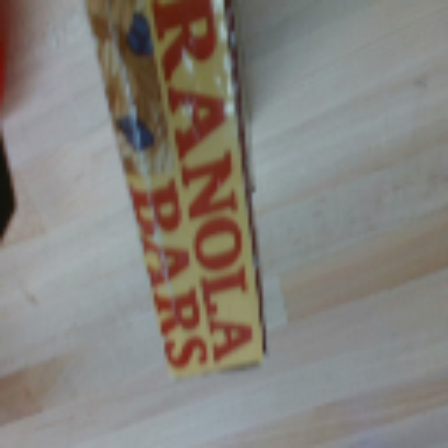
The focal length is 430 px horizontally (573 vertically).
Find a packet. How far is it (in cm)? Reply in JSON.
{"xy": [183, 194], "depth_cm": 12.3}
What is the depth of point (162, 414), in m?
0.34
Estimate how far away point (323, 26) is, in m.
0.23
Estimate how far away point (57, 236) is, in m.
0.28
